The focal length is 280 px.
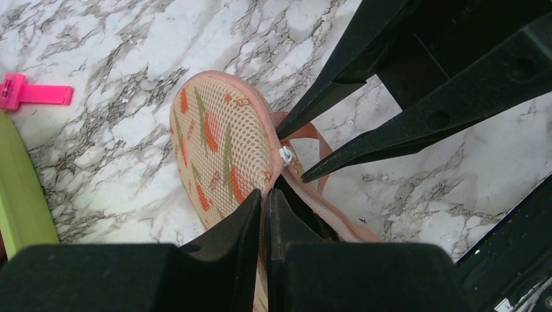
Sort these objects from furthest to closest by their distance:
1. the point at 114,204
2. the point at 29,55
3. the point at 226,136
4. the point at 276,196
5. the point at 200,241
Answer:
the point at 29,55 → the point at 114,204 → the point at 226,136 → the point at 276,196 → the point at 200,241

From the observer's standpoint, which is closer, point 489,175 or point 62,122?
point 489,175

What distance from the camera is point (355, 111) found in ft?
1.087

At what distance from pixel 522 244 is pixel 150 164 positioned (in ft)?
1.368

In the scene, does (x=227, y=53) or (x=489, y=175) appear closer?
(x=489, y=175)

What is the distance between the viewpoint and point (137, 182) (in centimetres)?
33.8

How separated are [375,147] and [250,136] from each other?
0.226 feet

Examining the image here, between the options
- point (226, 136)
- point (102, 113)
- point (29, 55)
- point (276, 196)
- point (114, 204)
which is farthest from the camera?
point (29, 55)

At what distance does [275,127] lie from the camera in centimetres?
16.8

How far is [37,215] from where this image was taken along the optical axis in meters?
0.307

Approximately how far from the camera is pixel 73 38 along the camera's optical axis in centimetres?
39.2

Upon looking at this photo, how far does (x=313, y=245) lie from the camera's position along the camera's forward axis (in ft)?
0.110

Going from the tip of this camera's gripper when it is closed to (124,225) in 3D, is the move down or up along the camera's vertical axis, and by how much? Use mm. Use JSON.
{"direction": "down", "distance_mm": 59}

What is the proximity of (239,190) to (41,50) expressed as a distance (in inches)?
16.57

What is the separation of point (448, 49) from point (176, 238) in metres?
0.308

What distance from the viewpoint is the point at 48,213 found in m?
0.330

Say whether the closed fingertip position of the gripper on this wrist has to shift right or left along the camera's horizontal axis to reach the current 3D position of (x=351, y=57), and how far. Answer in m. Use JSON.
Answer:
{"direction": "right", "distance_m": 0.042}

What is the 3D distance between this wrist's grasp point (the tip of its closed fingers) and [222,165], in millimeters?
43

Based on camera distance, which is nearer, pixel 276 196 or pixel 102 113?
pixel 276 196

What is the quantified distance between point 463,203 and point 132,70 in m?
0.432

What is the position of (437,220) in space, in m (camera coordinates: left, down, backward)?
(-0.169, 0.065, -0.299)

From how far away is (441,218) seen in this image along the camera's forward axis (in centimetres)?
29.9

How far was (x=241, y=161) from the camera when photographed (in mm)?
163

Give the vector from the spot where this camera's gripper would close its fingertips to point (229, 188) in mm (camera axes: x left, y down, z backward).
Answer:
(23, -1, -23)

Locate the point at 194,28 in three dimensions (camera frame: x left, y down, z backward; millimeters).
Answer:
(112, -177, -377)

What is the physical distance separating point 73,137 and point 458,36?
0.417 m

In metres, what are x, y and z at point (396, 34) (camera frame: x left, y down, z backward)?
(-0.056, -0.060, -0.134)
